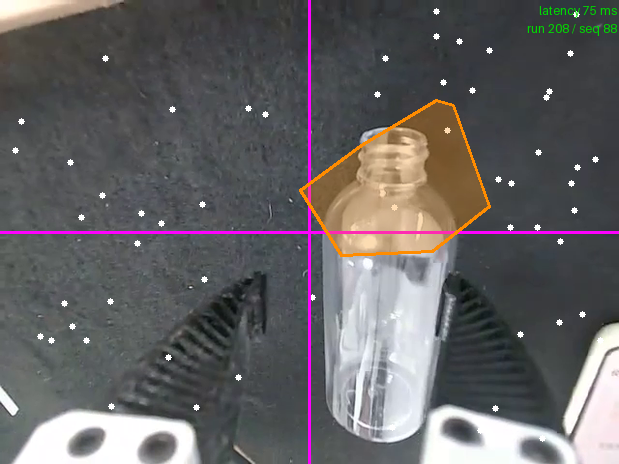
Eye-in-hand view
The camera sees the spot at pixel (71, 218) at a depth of 7 in.
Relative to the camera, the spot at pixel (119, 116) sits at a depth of 6 in.
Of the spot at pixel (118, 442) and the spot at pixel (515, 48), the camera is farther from the spot at pixel (515, 48).
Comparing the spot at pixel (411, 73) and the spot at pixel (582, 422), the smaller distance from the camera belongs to the spot at pixel (411, 73).
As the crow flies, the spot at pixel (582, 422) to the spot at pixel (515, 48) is 7 in.
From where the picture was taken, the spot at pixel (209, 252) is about 7 in away.
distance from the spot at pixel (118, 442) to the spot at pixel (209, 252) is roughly 4 in
